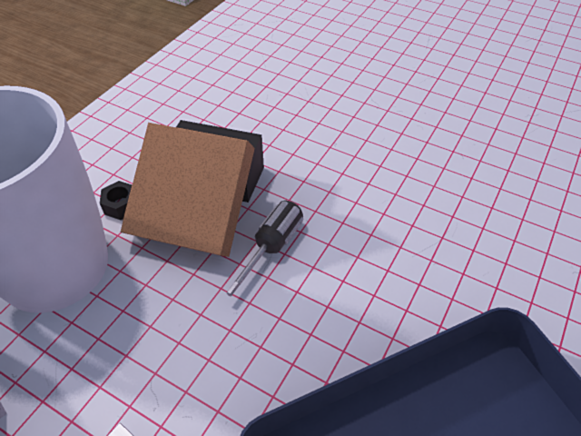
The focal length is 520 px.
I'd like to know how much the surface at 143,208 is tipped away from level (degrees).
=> approximately 34°
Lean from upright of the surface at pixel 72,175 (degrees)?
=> approximately 1°
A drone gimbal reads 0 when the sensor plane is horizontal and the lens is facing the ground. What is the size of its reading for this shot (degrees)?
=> approximately 40°
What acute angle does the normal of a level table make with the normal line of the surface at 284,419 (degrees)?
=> approximately 90°
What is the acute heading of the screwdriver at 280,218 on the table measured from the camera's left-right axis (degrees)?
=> approximately 60°
